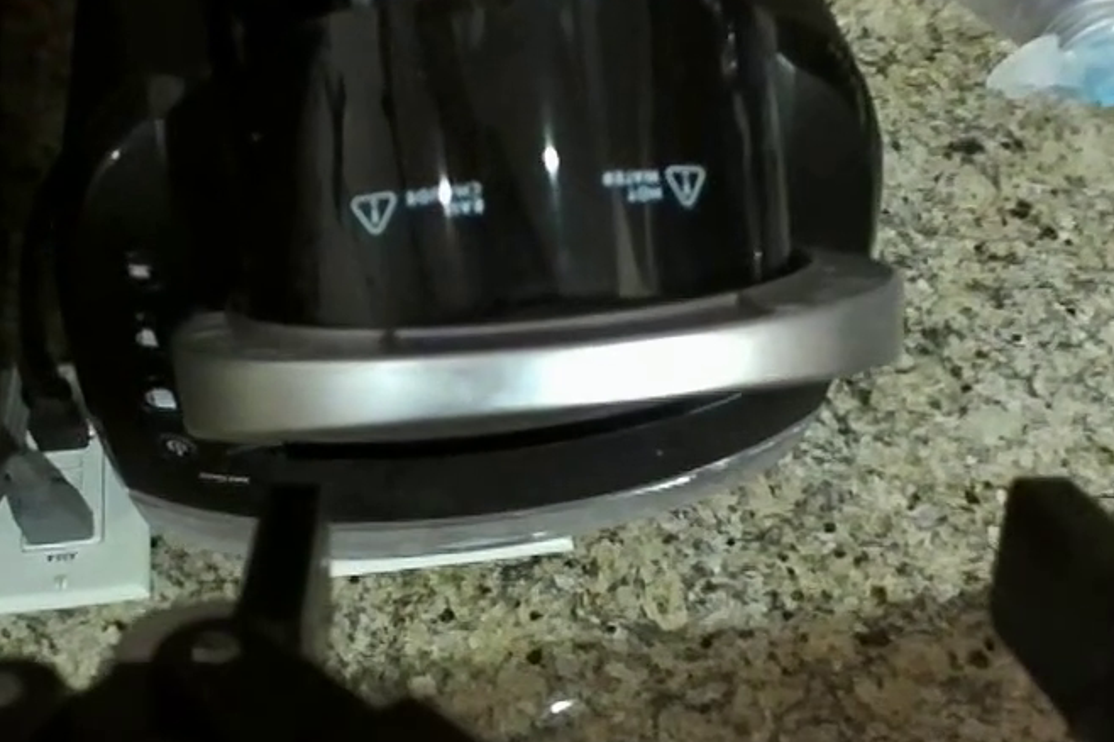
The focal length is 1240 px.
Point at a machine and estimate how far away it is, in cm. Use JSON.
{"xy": [456, 280], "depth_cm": 19.6}
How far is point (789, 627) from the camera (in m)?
0.504
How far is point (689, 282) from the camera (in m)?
0.198
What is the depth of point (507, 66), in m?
0.199
